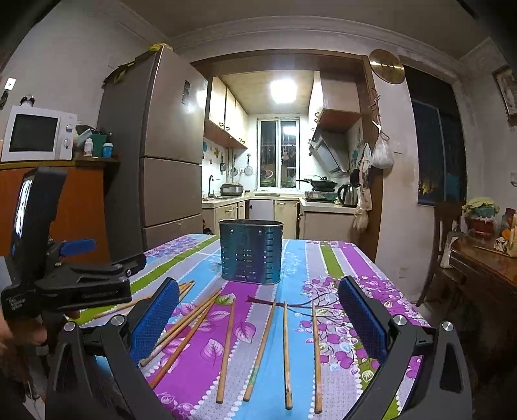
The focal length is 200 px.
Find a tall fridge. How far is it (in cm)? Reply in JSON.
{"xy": [153, 110], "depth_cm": 79.8}
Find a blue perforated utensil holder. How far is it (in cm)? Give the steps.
Pixel: (250, 244)
Edge pixels: (221, 250), (281, 252)
Apparent span = √((281 - 221)² + (252 - 250)²) = 60 px
Actual span ≈ 14.1 cm
Depth = focal length · actual span / apparent span = 200 · 14.1 / 60 = 47.0 cm
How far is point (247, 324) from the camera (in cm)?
29.8
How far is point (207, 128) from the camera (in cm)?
216.6
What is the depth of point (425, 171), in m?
1.165
